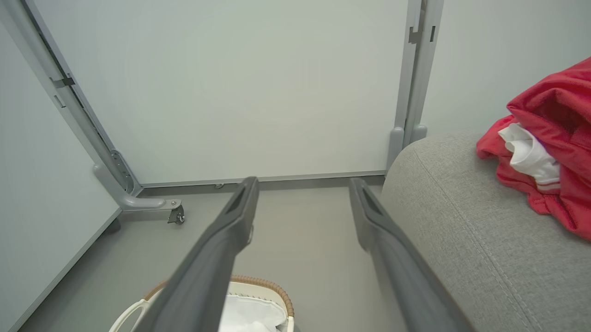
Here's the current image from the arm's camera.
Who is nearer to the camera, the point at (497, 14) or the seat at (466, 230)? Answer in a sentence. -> The point at (497, 14) and the seat at (466, 230) differ in depth, and the closer of them is the seat at (466, 230).
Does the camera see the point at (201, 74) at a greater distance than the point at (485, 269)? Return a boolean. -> true
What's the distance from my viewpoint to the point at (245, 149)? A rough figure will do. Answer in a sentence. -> Measured from the camera, the point at (245, 149) is 760 mm away.
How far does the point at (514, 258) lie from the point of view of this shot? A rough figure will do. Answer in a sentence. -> The depth of the point at (514, 258) is 213 mm.
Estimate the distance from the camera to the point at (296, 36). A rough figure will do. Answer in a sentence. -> In this image, the depth of the point at (296, 36) is roughly 569 mm.
